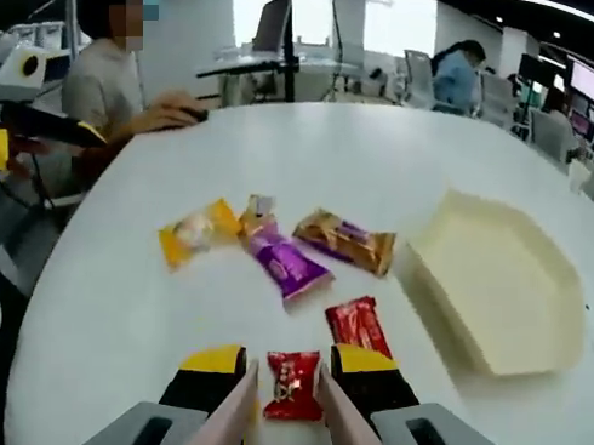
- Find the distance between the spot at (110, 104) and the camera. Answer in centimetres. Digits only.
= 50.4
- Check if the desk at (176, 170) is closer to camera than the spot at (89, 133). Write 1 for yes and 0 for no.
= 0
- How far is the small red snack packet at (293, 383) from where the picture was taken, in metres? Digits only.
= 0.119
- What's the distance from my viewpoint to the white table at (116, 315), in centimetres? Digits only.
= 15.1
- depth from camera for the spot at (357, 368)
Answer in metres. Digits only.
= 0.080
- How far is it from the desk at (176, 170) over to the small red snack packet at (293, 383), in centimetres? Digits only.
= 30.9
